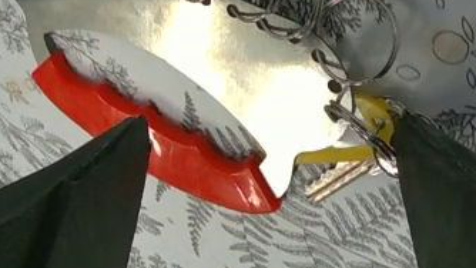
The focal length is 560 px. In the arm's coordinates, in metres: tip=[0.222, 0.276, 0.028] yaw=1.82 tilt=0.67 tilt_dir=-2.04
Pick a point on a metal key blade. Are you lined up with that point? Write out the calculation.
Metal key blade: at (342, 174)
Where the gripper would land, going straight down: (303, 98)
Offset right in the image: about 0.012 m
Offset up in the image: about -0.025 m
Image right, in the arm's axes = (cos(yaw), sin(yaw)) = (cos(1.82), sin(1.82)) = (-0.247, 0.969)
Image up, in the arm's axes = (-sin(yaw), cos(yaw)) = (-0.969, -0.247)
Move = offset right * image right + offset up * image up = 0.012 * (-0.247, 0.969) + (-0.025) * (-0.969, -0.247) = (0.021, 0.018) m
Goal = tip + move = (0.222, 0.276) + (0.021, 0.018) = (0.243, 0.294) m
Length of the move = sqrt(0.021^2 + 0.018^2) = 0.028 m
Lined up (within 0.02 m)? 0.028 >= 0.02, so no
